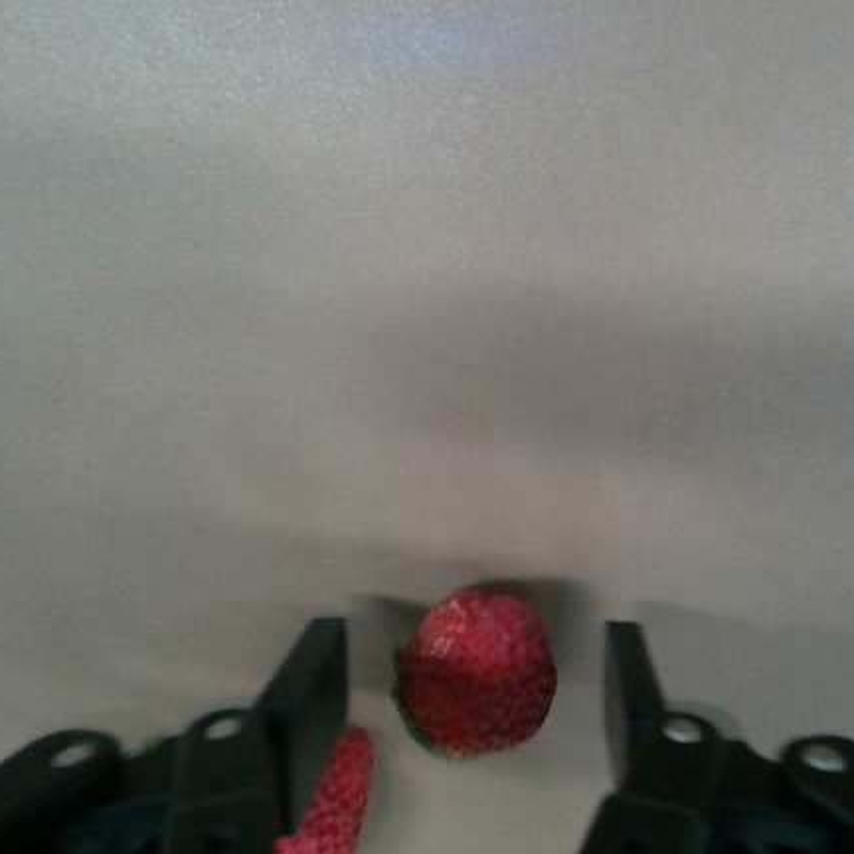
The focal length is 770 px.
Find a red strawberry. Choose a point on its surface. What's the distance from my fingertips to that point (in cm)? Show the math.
Where the fingertips would meet: at (480, 661), depth ≈ 16.4 cm
Red strawberry: at (475, 686), depth ≈ 14.8 cm
Ahead = object depth - fingertip depth = 14.8 - 16.4 = -1.6 cm
Right of the fingertips ≈ 0.0 cm
Down from the fingertips ≈ -0.1 cm
Distance = sqrt(ahead^2 + right^2 + down^2) = sqrt((-1.6)^2 + 0.0^2 + (-0.1)^2) = 1.6 cm
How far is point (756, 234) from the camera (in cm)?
14.7
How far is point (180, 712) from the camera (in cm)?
17.5
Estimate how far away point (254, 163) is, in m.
0.146
